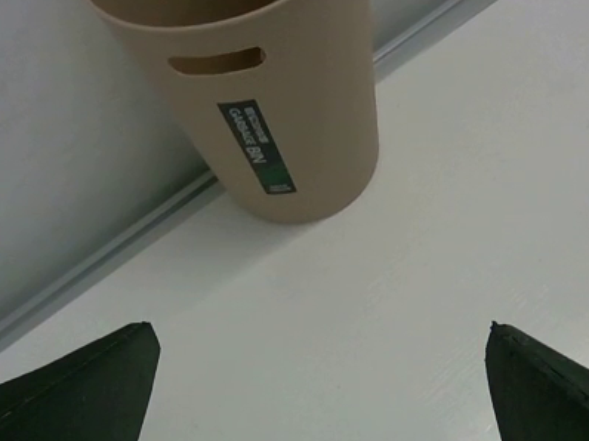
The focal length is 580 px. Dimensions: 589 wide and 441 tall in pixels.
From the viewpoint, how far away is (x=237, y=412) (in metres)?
0.471

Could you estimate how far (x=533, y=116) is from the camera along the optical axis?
1.815 feet

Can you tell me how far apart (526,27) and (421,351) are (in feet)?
1.237

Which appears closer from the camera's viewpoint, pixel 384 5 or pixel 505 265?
pixel 505 265

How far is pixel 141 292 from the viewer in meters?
0.555

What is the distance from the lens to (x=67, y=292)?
0.584 m

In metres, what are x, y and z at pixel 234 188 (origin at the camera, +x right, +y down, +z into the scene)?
(-0.051, -0.027, 0.517)

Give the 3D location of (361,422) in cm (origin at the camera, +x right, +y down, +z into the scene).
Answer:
(5.3, 15.9, 44.2)

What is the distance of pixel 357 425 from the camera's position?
1.448 ft

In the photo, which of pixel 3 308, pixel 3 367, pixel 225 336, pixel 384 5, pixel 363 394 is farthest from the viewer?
pixel 384 5

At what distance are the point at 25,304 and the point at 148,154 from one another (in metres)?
0.197

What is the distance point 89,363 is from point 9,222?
49.2cm

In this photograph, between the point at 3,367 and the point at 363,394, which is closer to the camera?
the point at 363,394

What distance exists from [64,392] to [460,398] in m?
0.385

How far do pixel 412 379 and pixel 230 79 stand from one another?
264mm

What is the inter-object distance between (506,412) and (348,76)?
33.2 centimetres

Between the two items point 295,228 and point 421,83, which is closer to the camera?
point 295,228

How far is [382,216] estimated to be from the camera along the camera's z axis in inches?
21.05

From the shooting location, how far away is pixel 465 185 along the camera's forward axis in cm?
53.1

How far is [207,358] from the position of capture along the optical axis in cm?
50.3

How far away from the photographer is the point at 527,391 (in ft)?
0.364

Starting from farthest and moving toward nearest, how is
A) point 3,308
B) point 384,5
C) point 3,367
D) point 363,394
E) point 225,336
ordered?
point 384,5 > point 3,308 > point 3,367 > point 225,336 > point 363,394

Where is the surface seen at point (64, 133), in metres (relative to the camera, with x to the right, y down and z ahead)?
(-0.201, -0.075, 0.532)
